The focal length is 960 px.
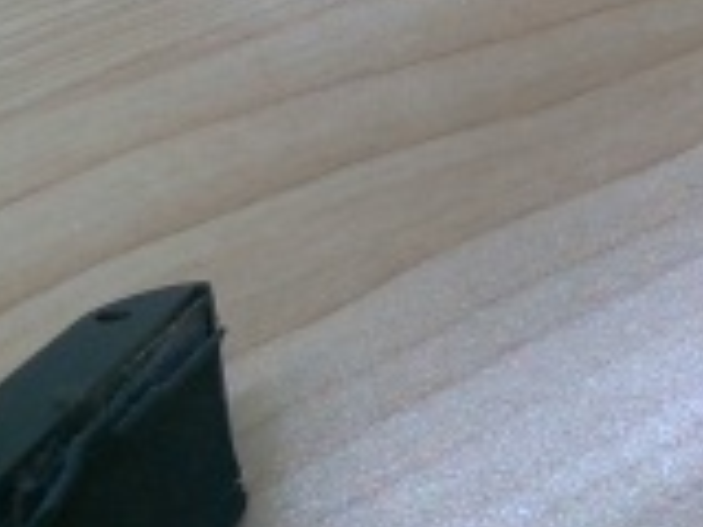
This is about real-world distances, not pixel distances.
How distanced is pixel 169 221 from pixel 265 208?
0.012 m

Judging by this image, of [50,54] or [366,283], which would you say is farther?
[50,54]

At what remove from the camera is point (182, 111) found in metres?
0.135

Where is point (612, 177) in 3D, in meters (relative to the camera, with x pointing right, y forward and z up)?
(0.033, 0.119, 0.011)

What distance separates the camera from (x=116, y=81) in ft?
0.455

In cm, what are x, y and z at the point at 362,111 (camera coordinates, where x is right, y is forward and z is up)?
(0.2, 13.0, 2.0)

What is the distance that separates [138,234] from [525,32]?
0.188 feet

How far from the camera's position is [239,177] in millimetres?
128

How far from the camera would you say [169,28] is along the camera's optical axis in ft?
0.466

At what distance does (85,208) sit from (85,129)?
0.48 inches

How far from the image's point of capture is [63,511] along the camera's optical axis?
0.070m

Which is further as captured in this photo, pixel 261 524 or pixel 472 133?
pixel 472 133

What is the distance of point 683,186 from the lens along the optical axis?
0.383ft

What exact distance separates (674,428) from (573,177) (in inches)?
1.39

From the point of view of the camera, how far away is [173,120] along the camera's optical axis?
134mm

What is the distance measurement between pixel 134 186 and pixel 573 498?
2.68 inches

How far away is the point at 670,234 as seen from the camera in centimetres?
11.4

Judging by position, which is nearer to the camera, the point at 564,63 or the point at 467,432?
the point at 467,432

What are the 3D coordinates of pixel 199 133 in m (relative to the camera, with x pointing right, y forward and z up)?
(-0.019, 0.132, 0.016)

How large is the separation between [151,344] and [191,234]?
4.2 cm

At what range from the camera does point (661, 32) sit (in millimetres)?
129
